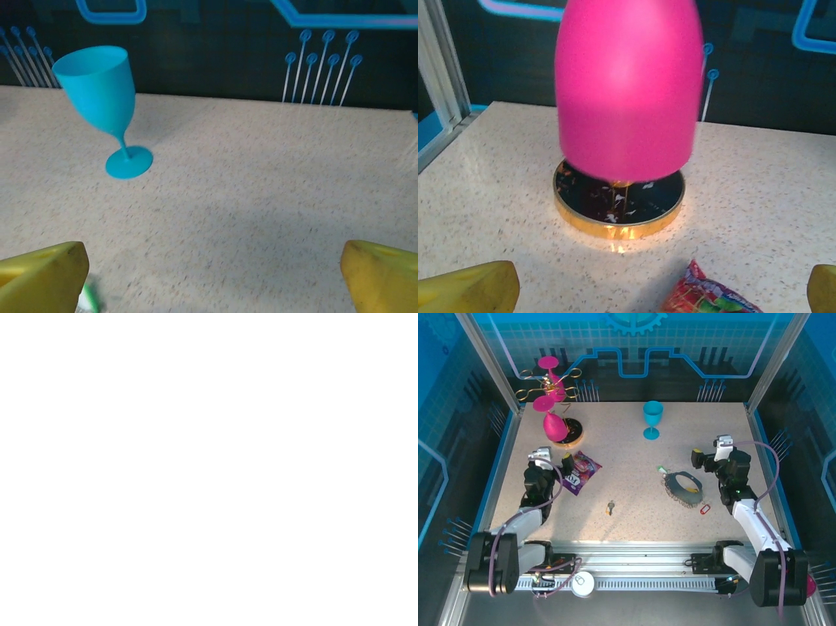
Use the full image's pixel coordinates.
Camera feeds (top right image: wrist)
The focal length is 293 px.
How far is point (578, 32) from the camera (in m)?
0.125
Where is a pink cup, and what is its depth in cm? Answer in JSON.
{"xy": [628, 83], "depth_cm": 13.2}
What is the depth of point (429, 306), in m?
0.066
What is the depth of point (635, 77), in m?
0.131
